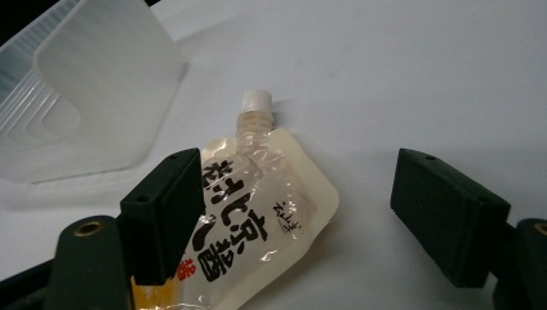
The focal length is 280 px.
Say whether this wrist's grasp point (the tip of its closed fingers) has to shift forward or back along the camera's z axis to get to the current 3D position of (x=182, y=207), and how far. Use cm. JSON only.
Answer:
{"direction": "back", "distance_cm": 3.1}

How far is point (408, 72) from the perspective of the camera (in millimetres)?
144

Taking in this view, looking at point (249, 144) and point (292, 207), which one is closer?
point (292, 207)

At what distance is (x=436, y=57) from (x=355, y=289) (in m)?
0.118

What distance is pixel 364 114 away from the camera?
144mm

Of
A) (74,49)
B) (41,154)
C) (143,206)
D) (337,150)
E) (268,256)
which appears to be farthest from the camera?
(41,154)

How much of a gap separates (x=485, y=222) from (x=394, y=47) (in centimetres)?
12.3

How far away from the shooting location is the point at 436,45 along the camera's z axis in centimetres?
14.4

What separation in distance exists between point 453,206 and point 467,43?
4.26 inches

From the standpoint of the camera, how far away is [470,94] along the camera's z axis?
12.3cm

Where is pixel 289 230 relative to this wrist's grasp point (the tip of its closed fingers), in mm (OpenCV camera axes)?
(-2, 25, 4)

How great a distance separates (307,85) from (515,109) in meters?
0.102

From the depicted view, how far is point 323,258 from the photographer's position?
0.117 m

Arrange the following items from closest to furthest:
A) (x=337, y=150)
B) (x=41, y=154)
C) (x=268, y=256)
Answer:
1. (x=268, y=256)
2. (x=337, y=150)
3. (x=41, y=154)

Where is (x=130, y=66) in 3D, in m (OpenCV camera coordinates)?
(-0.106, -0.066, 0.209)

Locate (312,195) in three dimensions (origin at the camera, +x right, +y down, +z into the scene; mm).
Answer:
(18, 18, 125)

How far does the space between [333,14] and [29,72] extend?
13.47 inches

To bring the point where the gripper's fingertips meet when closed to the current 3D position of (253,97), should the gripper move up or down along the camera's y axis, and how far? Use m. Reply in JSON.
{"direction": "up", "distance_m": 0.039}

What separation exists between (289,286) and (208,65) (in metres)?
0.201

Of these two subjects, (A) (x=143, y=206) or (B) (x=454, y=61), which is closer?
(A) (x=143, y=206)

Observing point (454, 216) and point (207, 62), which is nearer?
point (454, 216)

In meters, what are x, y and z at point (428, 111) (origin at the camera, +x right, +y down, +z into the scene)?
(0.072, -0.020, 0.128)

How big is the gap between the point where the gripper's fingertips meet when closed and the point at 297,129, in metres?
0.053

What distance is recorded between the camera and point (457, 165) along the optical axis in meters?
0.111

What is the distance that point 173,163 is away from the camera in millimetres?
88

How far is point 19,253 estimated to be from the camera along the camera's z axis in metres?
0.240

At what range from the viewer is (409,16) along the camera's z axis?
16.4 cm
